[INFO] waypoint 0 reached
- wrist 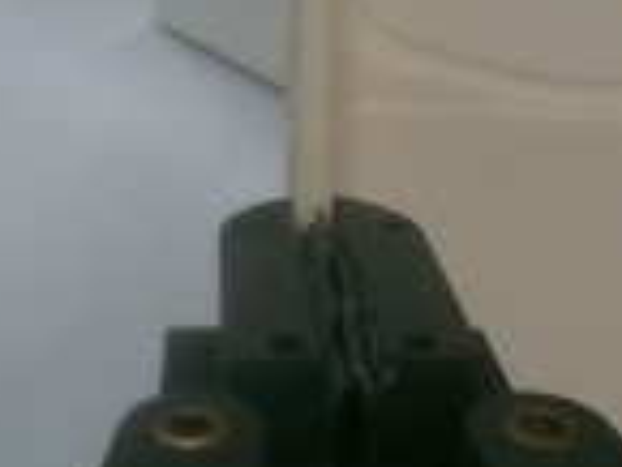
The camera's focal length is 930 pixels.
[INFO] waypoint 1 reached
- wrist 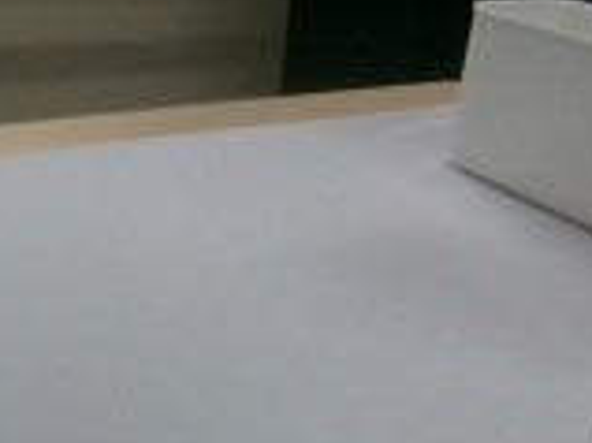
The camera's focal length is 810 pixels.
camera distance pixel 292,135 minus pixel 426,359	20cm
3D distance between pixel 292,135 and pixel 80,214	18cm
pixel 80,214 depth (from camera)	38cm
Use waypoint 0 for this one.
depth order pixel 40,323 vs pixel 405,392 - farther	pixel 40,323
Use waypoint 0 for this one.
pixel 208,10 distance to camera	37cm
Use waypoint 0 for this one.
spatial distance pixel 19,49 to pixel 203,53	8cm
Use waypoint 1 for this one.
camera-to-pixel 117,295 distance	32cm
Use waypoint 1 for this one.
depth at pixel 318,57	155cm
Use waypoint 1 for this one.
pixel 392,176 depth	49cm
